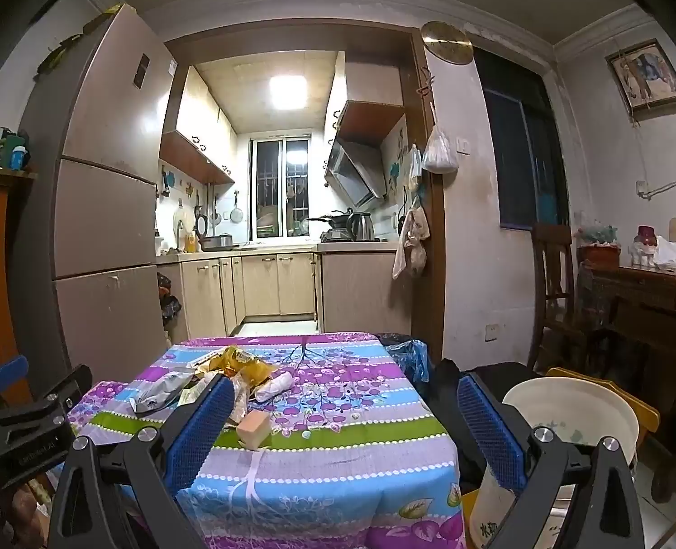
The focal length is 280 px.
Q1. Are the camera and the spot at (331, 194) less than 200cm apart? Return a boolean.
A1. False

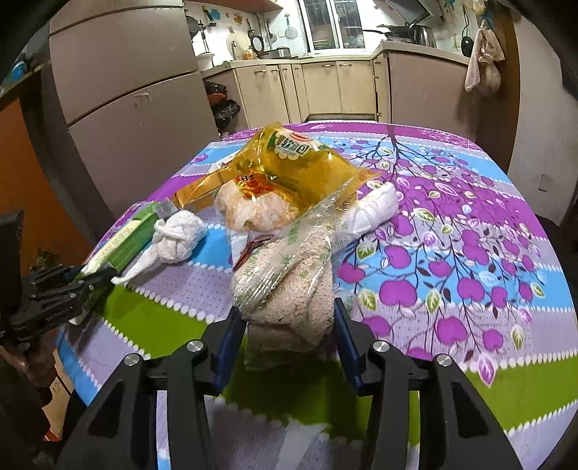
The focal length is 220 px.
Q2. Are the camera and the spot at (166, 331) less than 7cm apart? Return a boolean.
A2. False

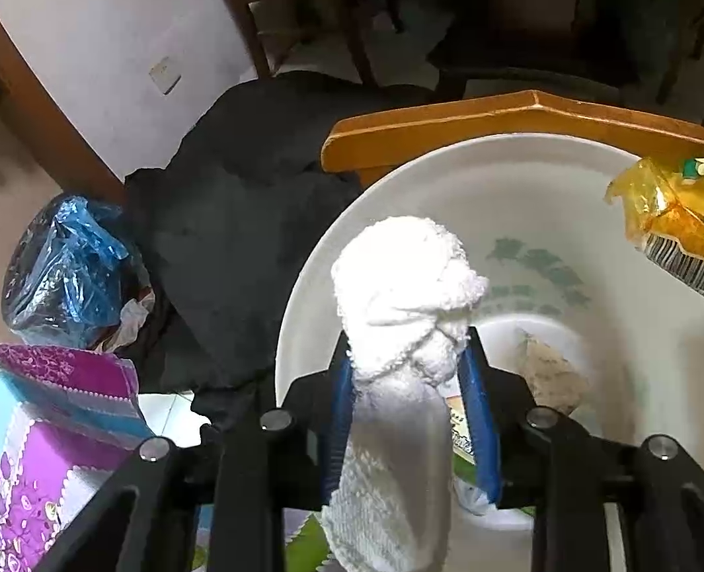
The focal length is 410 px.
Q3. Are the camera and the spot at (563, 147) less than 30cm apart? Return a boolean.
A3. True

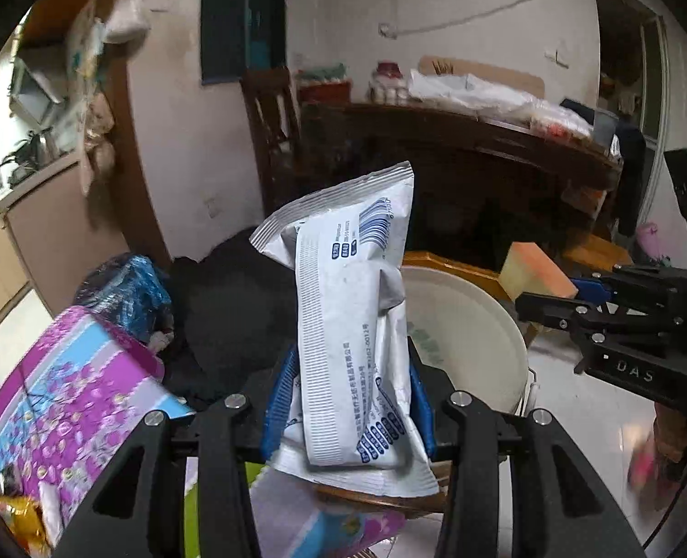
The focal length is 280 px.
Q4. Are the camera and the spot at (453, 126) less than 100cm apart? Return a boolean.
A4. True

